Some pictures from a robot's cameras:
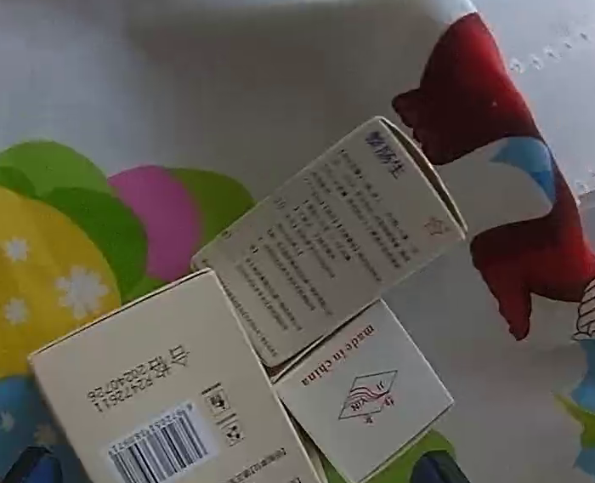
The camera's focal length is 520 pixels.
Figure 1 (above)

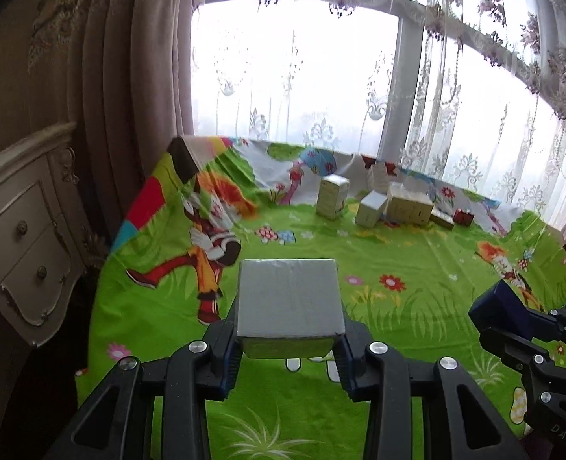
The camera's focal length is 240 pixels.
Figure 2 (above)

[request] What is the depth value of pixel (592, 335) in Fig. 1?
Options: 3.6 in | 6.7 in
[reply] 6.7 in
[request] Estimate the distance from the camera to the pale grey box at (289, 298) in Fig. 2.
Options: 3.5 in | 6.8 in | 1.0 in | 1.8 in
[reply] 3.5 in
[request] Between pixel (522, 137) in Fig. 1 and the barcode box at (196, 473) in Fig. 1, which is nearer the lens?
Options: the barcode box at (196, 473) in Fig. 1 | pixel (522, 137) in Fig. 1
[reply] the barcode box at (196, 473) in Fig. 1
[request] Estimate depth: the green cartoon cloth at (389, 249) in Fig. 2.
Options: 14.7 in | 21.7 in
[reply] 14.7 in
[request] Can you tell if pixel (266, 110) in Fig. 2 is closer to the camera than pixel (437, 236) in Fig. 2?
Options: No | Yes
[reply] No
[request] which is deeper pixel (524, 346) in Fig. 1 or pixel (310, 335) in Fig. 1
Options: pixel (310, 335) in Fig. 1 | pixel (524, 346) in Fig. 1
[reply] pixel (524, 346) in Fig. 1
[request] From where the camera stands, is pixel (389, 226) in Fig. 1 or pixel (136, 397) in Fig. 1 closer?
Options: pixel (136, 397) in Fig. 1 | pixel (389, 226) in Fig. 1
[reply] pixel (136, 397) in Fig. 1
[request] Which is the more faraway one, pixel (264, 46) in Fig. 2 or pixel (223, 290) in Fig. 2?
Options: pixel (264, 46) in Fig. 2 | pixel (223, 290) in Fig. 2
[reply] pixel (264, 46) in Fig. 2
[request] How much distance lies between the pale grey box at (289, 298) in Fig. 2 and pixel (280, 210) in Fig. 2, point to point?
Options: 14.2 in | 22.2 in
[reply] 14.2 in
